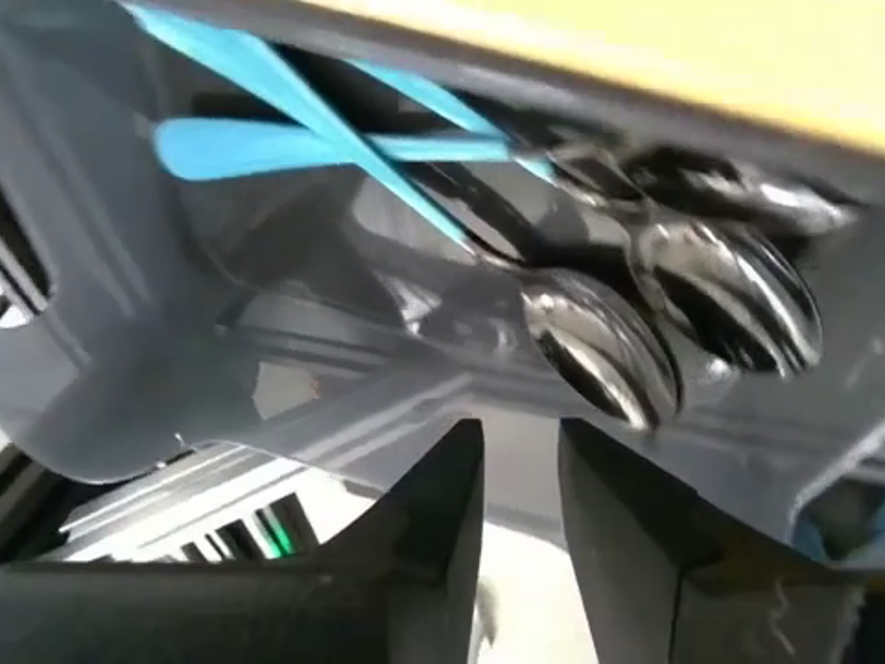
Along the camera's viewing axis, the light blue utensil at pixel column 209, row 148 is 7 in out.
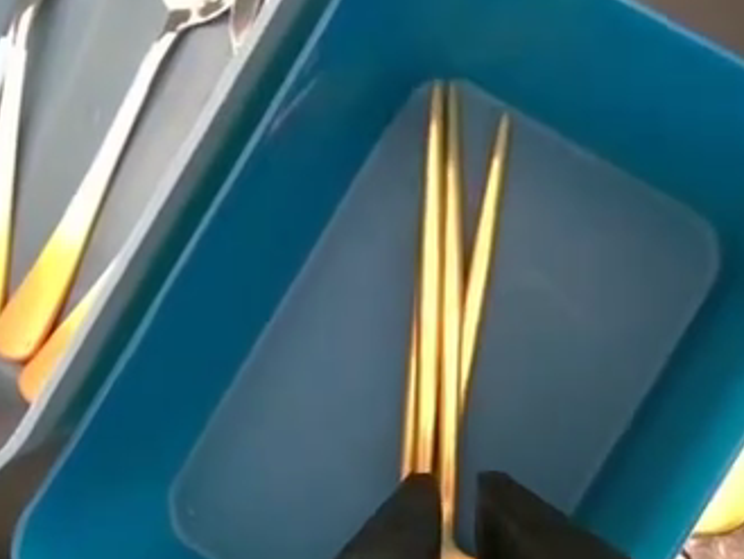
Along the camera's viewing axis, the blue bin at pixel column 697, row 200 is 8 in out.
